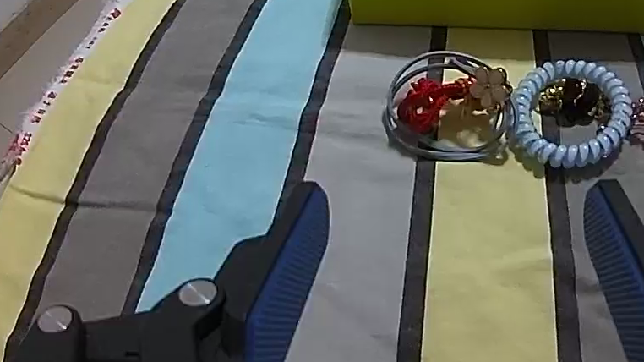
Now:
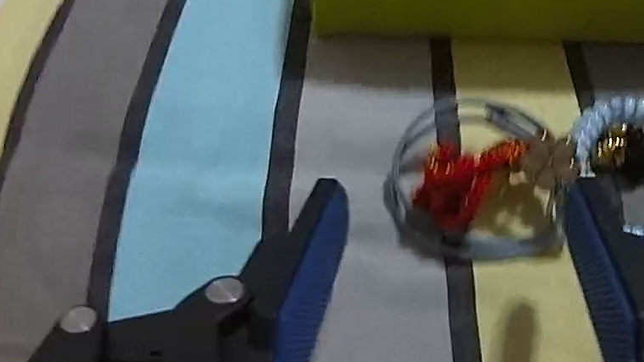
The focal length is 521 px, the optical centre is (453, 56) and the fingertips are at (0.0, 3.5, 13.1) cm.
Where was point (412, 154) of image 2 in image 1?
[402, 89]
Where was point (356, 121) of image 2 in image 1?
[374, 75]
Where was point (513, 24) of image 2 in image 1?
[492, 12]
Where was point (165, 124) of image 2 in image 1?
[242, 72]
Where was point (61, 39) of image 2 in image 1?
[173, 25]
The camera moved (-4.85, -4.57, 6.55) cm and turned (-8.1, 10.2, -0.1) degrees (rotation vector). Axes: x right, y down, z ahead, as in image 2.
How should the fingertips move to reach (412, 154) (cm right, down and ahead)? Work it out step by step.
Same point in image 1: (402, 89)
Lens distortion: small
With the camera's turn undone = (402, 89) rotated by (8.1, -10.2, 0.1) degrees = (305, 15)
Disparity in y = 15 - 154 = -139 px
Pixels from centre = 15 - 56 = -41 px
Depth = (focal length · move down - pixels from centre · move ahead) / disparity = (521 · (-4.57) - (-41) · 6.55) / (-139) = (-2380.97 - (-268.55)) / (-139) = -2112.42 / (-139) = 15.2 cm
Right of the camera = (x - centre x) · depth / focal length = (412 - 453) · 15.2 / 521 = -1.2 cm
Down from the camera = (y - centre y) · depth / focal length = (154 - 56) · 15.2 / 521 = 2.9 cm
From the fingertips = (right, down, depth) - fingertips = (-1.2, 2.9, 15.2) - (0.0, 3.5, 13.1) = (-1.2, -0.6, 2.1) cm
Would the fingertips close on that exact spot? no
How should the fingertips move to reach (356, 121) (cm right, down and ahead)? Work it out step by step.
Same point in image 1: (374, 75)
Lens distortion: small
With the camera's turn undone = (374, 75) rotated by (8.1, -10.2, 0.1) degrees = (275, 0)
Disparity in y = 0 - 121 = -121 px
Pixels from centre = 0 - 56 = -56 px
Depth = (focal length · move down - pixels from centre · move ahead) / disparity = (521 · (-4.57) - (-56) · 6.55) / (-121) = (-2380.97 - (-366.8)) / (-121) = -2014.17 / (-121) = 16.6 cm
Right of the camera = (x - centre x) · depth / focal length = (356 - 453) · 16.6 / 521 = -3.1 cm
Down from the camera = (y - centre y) · depth / focal length = (121 - 56) · 16.6 / 521 = 2.1 cm
From the fingertips = (right, down, depth) - fingertips = (-3.1, 2.1, 16.6) - (0.0, 3.5, 13.1) = (-3.1, -1.4, 3.5) cm
Would the fingertips close on that exact spot? no
